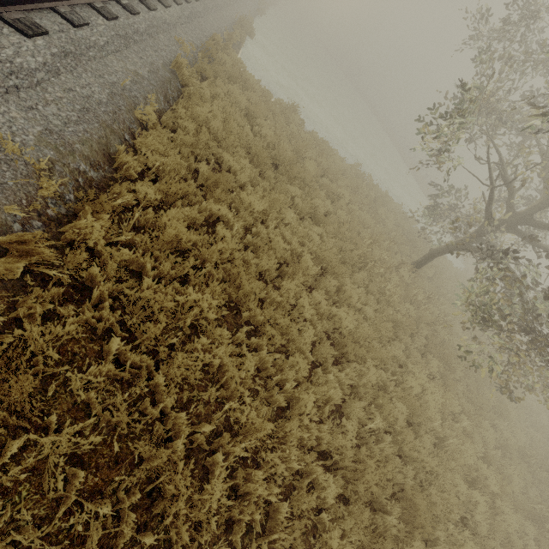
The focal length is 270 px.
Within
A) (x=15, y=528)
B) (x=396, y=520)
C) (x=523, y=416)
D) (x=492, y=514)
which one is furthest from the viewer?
(x=523, y=416)

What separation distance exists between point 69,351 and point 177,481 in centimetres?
188

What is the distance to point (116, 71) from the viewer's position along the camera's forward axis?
18.7ft

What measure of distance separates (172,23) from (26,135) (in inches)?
331

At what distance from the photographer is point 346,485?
4309mm

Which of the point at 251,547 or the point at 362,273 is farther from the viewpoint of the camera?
the point at 362,273

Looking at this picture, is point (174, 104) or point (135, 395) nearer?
point (135, 395)

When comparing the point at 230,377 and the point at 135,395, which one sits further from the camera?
the point at 230,377

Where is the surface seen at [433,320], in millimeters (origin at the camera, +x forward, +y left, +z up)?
(9312, -5398, -1557)

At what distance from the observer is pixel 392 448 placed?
16.5ft

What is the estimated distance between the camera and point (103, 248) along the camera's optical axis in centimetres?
377

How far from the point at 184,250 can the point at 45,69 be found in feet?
11.6

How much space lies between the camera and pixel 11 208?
10.1ft

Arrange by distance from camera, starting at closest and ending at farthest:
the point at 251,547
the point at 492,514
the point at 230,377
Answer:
the point at 251,547, the point at 230,377, the point at 492,514

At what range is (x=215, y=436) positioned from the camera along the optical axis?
3682mm

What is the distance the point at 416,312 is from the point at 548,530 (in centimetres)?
624

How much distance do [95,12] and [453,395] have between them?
43.0ft

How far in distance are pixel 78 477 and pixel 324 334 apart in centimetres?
452

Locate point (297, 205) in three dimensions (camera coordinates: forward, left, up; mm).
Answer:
(8500, -704, 2138)

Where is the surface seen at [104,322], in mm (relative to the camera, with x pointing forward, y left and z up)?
(3318, 2058, -576)
